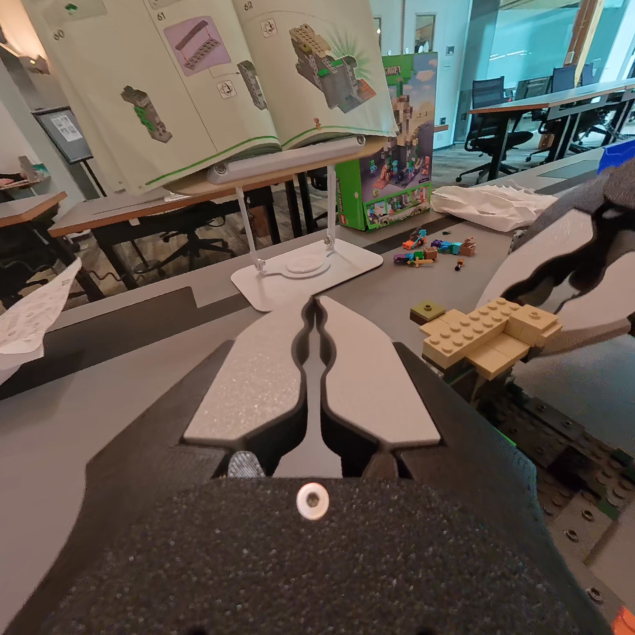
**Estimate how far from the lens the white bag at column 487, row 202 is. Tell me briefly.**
Around 503 millimetres.

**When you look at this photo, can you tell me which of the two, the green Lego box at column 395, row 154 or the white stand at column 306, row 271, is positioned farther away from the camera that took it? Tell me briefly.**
Probably the green Lego box.

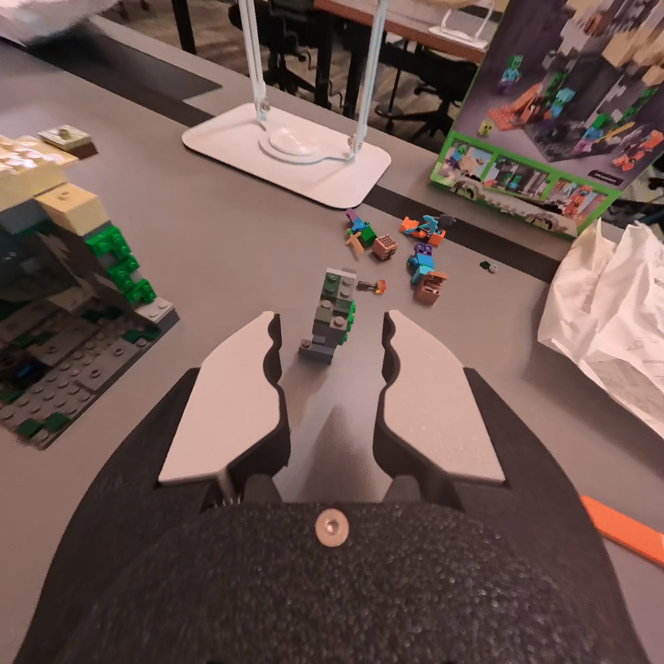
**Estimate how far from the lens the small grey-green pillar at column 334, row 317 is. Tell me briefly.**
Around 137 millimetres.

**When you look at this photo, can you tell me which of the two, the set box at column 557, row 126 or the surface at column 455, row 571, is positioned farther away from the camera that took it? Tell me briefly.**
Probably the set box at column 557, row 126.

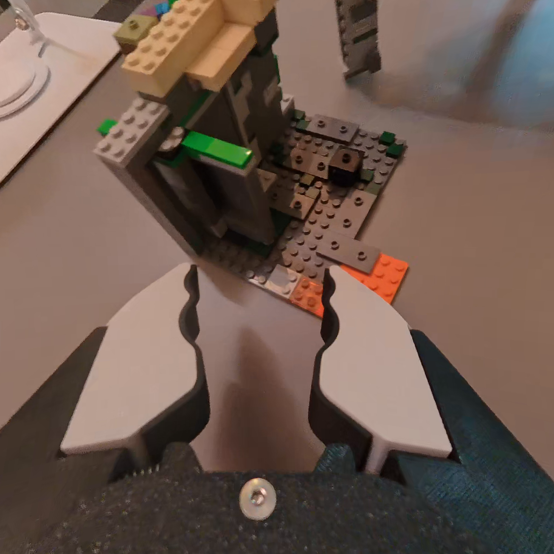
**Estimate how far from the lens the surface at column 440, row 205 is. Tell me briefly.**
Around 185 millimetres.

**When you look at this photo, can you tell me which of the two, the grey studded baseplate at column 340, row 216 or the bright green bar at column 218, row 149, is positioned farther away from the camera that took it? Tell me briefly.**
Probably the grey studded baseplate.

